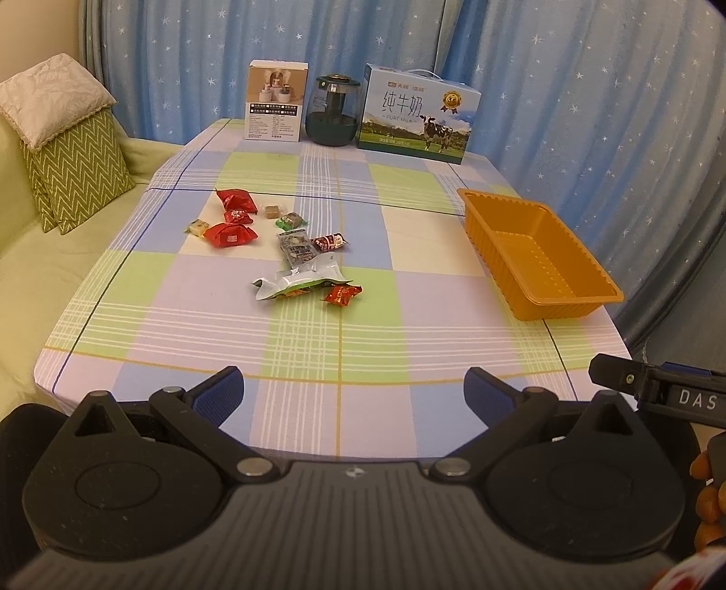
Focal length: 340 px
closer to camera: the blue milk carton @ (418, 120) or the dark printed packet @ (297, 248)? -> the dark printed packet
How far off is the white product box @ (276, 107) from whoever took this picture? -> 26.9 inches
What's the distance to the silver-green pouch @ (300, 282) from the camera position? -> 14.9 inches
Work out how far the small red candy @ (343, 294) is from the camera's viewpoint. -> 15.1 inches
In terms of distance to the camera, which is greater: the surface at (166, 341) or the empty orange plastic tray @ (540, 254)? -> the empty orange plastic tray @ (540, 254)
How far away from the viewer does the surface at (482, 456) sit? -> 2.4 inches
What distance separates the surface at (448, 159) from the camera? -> 31.5 inches
